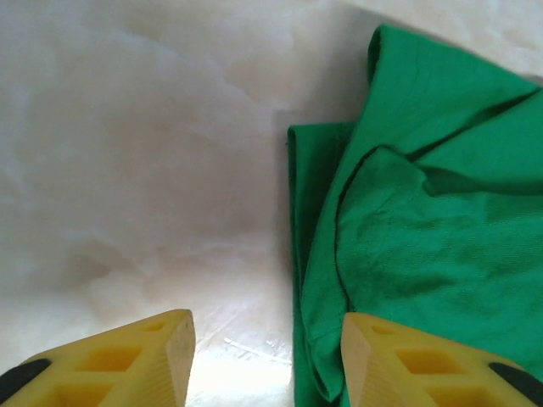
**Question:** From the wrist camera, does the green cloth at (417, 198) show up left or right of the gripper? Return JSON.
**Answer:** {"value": "right"}

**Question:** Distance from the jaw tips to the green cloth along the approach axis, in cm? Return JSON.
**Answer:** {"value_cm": 4.6}

